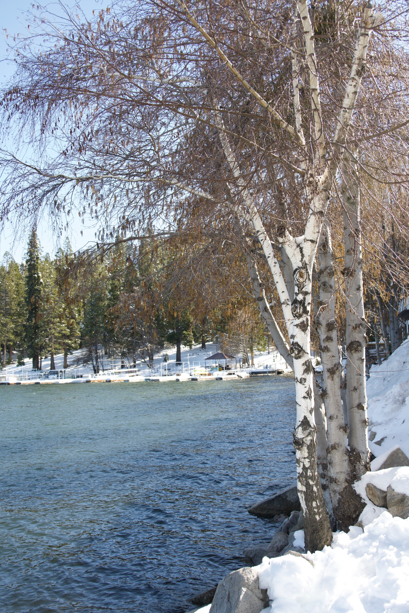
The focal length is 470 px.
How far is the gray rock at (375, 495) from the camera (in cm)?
567.2
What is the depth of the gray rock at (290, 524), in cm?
765.6
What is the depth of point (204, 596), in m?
6.465
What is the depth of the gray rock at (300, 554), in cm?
495.3
